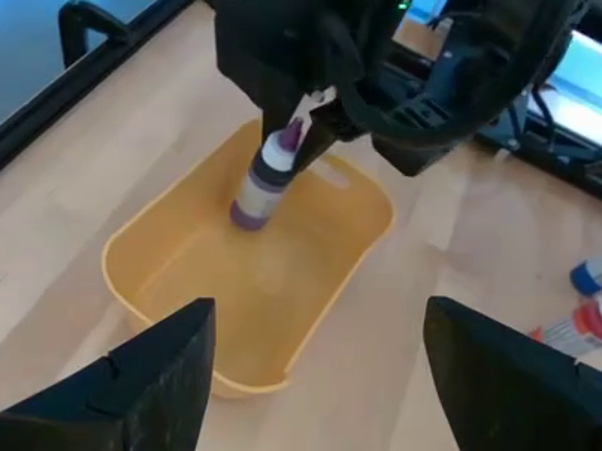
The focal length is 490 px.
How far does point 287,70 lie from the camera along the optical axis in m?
0.237

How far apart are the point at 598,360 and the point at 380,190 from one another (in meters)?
0.273

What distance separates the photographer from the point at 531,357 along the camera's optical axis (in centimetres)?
7.7

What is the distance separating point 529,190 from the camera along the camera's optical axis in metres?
0.575

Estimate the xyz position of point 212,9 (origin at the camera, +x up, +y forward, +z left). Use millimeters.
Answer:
(266, 591, 109)

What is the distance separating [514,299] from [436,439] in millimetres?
171

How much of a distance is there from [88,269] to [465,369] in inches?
13.30

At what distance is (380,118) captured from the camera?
0.255 metres

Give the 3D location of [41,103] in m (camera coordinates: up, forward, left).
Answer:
(0.109, 0.415, 0.232)

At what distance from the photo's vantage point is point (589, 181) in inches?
23.36

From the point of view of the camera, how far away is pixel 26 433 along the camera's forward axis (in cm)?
3.8

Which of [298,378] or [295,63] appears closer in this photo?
[295,63]

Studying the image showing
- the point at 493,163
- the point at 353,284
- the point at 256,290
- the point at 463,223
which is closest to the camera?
the point at 256,290

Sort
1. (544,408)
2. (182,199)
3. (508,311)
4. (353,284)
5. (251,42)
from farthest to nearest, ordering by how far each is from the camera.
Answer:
(508,311)
(353,284)
(182,199)
(251,42)
(544,408)

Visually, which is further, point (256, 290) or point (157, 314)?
point (256, 290)

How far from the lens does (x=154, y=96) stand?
485 millimetres

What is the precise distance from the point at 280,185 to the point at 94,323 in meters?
0.170

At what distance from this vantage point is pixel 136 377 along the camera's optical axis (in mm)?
66

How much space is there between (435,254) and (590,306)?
133 millimetres

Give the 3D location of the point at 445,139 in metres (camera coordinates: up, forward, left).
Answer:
(0.043, 0.247, -0.071)

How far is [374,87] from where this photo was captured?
278 mm

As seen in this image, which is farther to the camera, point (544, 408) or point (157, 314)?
point (157, 314)

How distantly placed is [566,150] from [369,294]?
0.331 m
